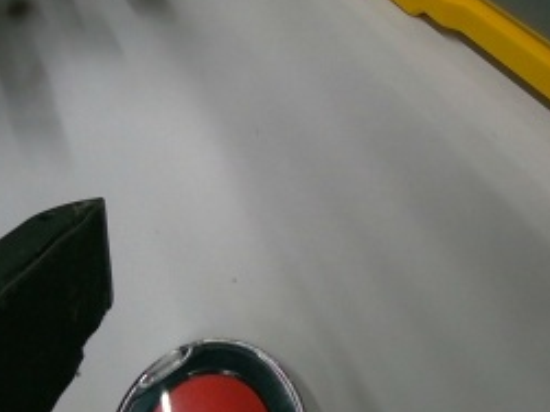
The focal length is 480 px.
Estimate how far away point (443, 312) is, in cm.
16.4
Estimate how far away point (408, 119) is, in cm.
21.6
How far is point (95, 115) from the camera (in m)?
0.24
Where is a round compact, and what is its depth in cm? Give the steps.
Position in the image: (213, 393)
Opposite edges: (130, 390), (294, 390)
Size in pixels = 294 - 130 = 164 px
True size ≈ 5.3 cm
Distance from the camera = focal length · true size / size in pixels = 480 · 5.3 / 164 = 15.5 cm
